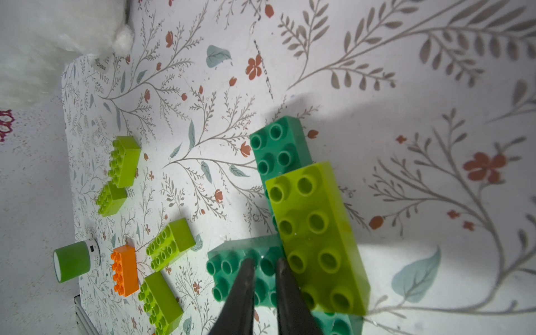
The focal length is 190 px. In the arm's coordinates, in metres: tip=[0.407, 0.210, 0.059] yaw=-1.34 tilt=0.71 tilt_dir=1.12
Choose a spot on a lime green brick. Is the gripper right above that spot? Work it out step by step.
Lime green brick: pixel (308, 205)
Spot straight below the gripper: (277, 261)
Offset right in the picture ≈ 0.019 m
Offset up in the picture ≈ 0.034 m
Picture right, in the arm's axes = (cos(yaw), sin(yaw)) = (cos(-1.34), sin(-1.34)) = (0.229, -0.973)
Picture up, in the arm's axes = (-sin(yaw), cos(yaw)) = (0.973, 0.229)
Move = offset right · picture right + offset up · picture up = 0.019 · (0.229, -0.973) + 0.034 · (0.973, 0.229) = (0.037, -0.011) m
Goal = tip + move = (0.407, 0.210) + (0.037, -0.011) = (0.444, 0.199) m
Length of the move = √(0.037² + (-0.011)²) = 0.039 m
Lined up (within 0.02 m)? 0.039 ≥ 0.02, so no
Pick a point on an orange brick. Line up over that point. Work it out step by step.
Orange brick: pixel (123, 256)
Spot straight below the gripper: (277, 261)
Offset right in the picture ≈ -0.285 m
Offset up in the picture ≈ -0.091 m, ignoring height (the point only appears above the landing spot because of the viewpoint)
Picture right, in the arm's axes = (cos(yaw), sin(yaw)) = (cos(-1.34), sin(-1.34)) = (0.229, -0.973)
Picture up, in the arm's axes = (-sin(yaw), cos(yaw)) = (0.973, 0.229)
Move = offset right · picture right + offset up · picture up = -0.285 · (0.229, -0.973) + (-0.091) · (0.973, 0.229) = (-0.154, 0.256) m
Goal = tip + move = (0.407, 0.210) + (-0.154, 0.256) = (0.253, 0.466) m
Length of the move = √((-0.154)² + 0.256²) = 0.299 m
Lined up before the move (within 0.02 m)? 0.299 ≥ 0.02, so no
